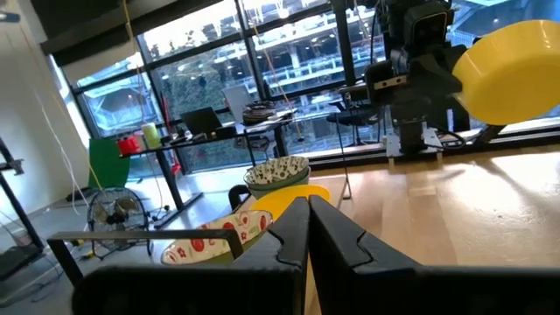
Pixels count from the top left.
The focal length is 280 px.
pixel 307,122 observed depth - 3.215 metres
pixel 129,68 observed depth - 3.584 metres
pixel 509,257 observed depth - 0.340 metres
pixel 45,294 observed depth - 2.139 metres
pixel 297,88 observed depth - 3.304 metres
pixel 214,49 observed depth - 3.359 metres
